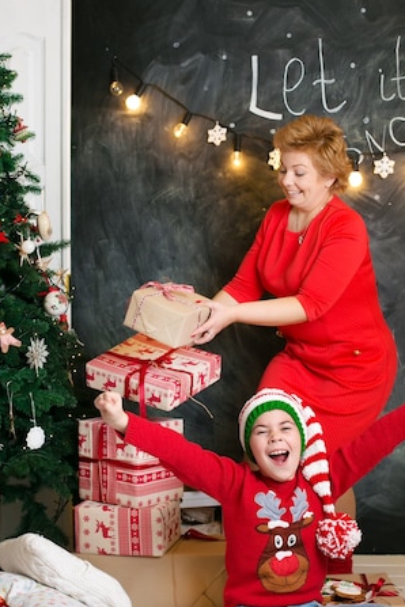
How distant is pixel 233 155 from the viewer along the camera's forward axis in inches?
170

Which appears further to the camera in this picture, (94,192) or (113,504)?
(94,192)

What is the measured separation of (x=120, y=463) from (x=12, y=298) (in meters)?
0.67

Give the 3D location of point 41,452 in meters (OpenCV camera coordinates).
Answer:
(-0.56, 0.52, 3.68)

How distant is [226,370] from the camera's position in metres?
4.34

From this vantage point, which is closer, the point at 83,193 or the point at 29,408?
the point at 29,408

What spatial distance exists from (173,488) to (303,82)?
68.1 inches

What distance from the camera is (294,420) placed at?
3.09 metres

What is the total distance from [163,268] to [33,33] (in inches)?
43.5

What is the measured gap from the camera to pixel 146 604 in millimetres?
3518

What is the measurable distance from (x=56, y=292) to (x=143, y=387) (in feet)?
1.61

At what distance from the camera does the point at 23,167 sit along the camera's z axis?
3.80m

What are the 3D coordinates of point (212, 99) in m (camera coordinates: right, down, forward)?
(0.04, -0.83, 4.33)

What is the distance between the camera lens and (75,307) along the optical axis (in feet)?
14.5

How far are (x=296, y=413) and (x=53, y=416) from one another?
3.84ft

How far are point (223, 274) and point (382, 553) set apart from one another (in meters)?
1.31

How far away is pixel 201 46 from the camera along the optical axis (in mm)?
4334

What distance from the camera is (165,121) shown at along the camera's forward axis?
4356 millimetres

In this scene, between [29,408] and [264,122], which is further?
[264,122]

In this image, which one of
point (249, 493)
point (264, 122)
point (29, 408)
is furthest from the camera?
point (264, 122)

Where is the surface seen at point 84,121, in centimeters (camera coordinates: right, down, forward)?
(-48, -75, 438)

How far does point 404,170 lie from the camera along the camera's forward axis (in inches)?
168

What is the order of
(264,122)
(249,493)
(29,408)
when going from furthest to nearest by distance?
(264,122), (29,408), (249,493)
